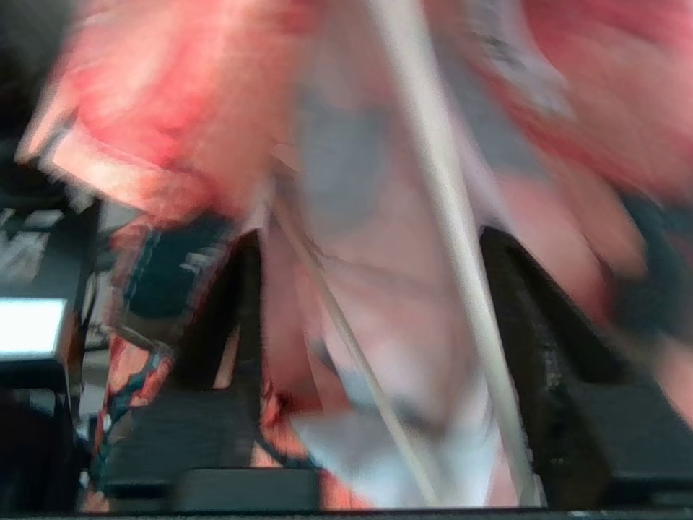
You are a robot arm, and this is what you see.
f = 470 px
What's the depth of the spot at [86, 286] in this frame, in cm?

~46.9 cm

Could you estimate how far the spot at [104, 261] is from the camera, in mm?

~490 mm

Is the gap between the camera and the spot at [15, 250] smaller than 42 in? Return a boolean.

True

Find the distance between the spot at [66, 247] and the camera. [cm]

~47.9 cm

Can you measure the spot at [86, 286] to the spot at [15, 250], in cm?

~8.6 cm

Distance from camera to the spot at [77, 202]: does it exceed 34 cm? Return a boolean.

True

